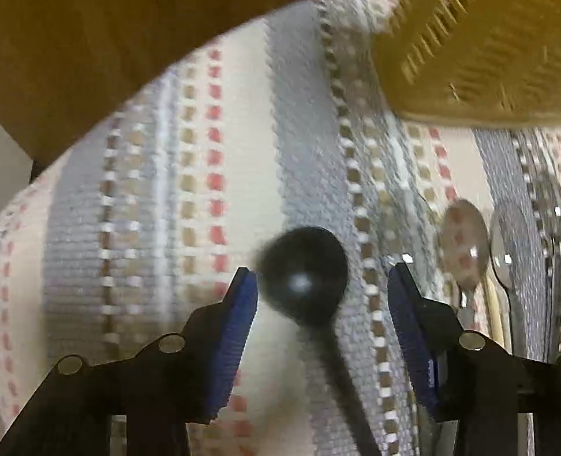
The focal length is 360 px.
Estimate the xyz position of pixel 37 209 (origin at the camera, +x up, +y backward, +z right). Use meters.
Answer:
(0.006, -0.162, -0.134)

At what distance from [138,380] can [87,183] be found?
0.416 ft

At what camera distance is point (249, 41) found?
193 mm

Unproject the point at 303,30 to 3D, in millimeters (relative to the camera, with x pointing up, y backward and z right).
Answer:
(124, -200, 12)

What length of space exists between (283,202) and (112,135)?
9.8 centimetres

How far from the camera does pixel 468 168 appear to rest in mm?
190

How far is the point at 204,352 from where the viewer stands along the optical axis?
8.2cm

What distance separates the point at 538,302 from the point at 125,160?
0.818 feet

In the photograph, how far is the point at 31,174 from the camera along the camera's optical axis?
0.655 meters

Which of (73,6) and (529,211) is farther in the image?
(73,6)

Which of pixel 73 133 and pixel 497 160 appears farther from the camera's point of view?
pixel 73 133

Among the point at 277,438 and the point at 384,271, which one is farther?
the point at 384,271

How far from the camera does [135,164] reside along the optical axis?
16.8 centimetres

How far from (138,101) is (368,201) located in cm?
13.7

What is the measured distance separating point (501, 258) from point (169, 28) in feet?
1.414

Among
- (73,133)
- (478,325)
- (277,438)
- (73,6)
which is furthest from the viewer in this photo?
(73,133)

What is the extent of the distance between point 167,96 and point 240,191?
68 millimetres

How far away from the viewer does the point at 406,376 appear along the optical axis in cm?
15.8

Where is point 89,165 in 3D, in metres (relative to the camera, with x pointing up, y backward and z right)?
(0.030, -0.167, -0.102)

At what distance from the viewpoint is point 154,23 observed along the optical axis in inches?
14.52

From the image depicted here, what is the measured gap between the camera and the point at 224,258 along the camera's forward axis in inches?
6.40

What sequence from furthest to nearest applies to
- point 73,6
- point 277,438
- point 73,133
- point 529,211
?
point 73,133 > point 73,6 > point 529,211 > point 277,438

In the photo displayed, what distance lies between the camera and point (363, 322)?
0.532 ft
